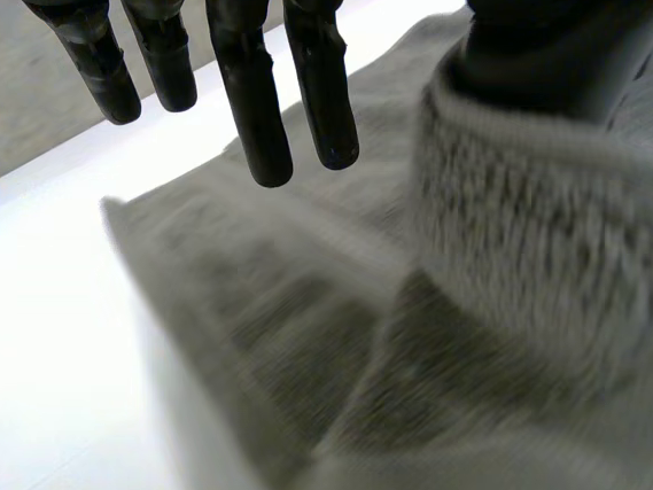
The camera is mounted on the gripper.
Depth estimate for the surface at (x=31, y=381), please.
22.0 centimetres.

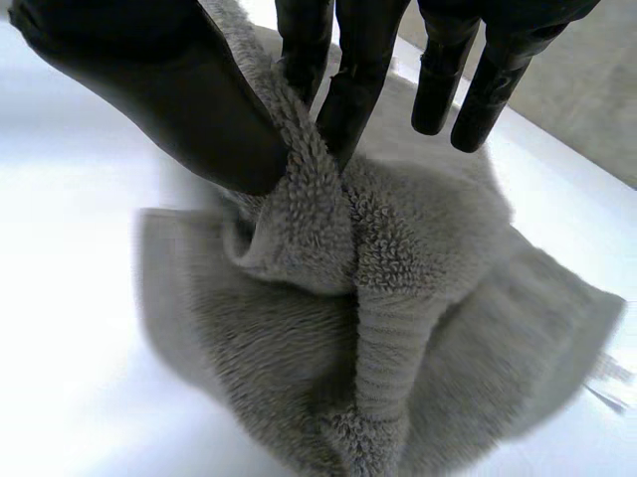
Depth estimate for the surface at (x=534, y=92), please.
64.3 centimetres.

